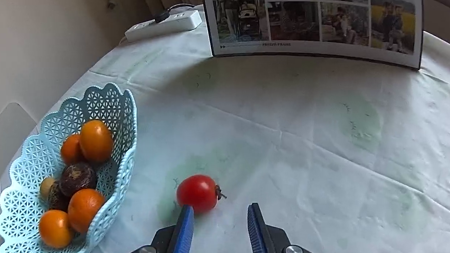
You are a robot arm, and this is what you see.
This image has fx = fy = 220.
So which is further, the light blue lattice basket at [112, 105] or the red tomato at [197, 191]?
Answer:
The light blue lattice basket sits farther back.
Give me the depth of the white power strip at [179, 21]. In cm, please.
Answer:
It's 37 cm away.
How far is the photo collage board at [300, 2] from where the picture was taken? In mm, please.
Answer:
Roughly 201 mm.
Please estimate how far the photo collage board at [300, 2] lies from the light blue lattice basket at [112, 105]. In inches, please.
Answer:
10 in
